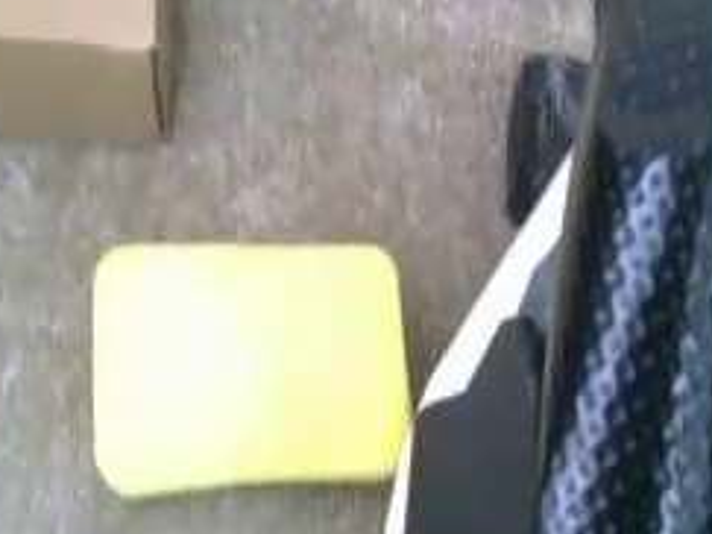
Q: how far away is the yellow sponge at (247, 359) from the camera in this shot
[A] 8.1in
[B] 23.2in
[C] 39.3in
[D] 13.7in
A: [D]
Q: How much does the yellow sponge at (247, 359) measure along its longest side?
[A] 4.4in
[B] 2.1in
A: [A]
